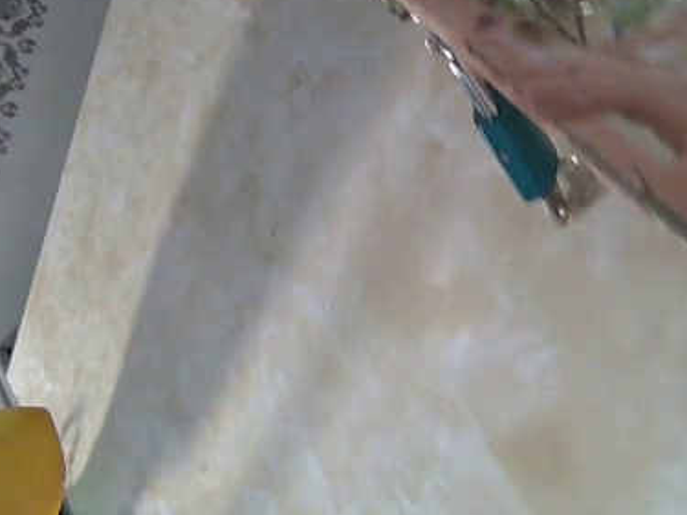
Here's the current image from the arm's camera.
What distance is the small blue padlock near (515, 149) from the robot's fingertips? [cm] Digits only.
9.0
